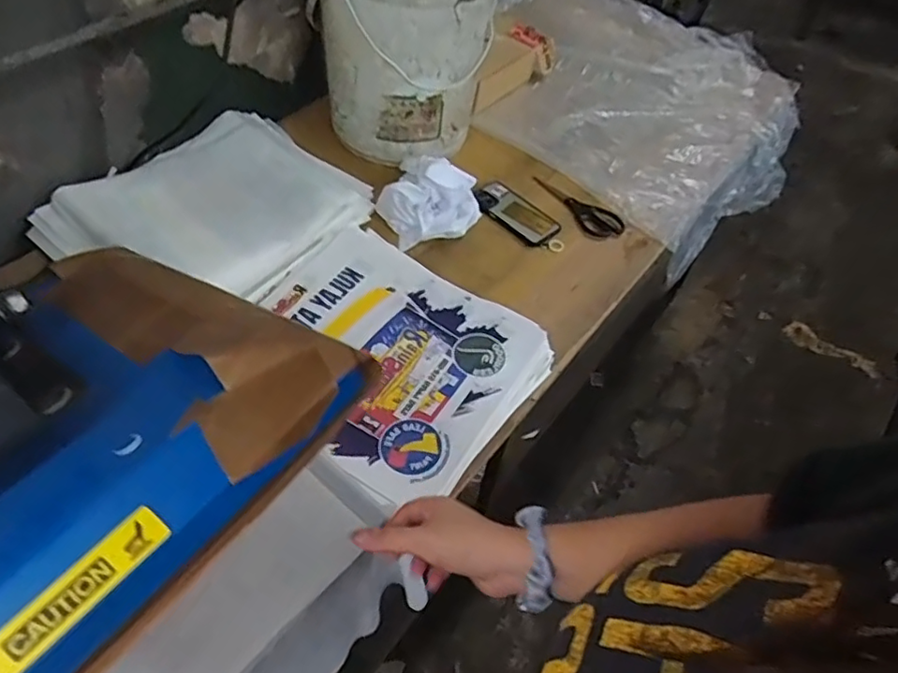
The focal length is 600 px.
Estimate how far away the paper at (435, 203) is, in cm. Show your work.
Edge pixels: (374, 208), (480, 208)
Real span across the line of sight ≈ 17.5 cm
Span in the image = 480 − 374 = 106 px
Depth = focal length × real span ÷ span in the image = 600 × 17.5 ÷ 106 = 99.1 cm
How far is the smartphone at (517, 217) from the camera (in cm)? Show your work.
Edge pixels: (480, 187), (550, 239)
Real span across the line of sight ≈ 15.1 cm
Span in the image = √((550 − 480)² + (239 − 187)²) = 87 px
Depth = focal length × real span ÷ span in the image = 600 × 15.1 ÷ 87 = 104.1 cm
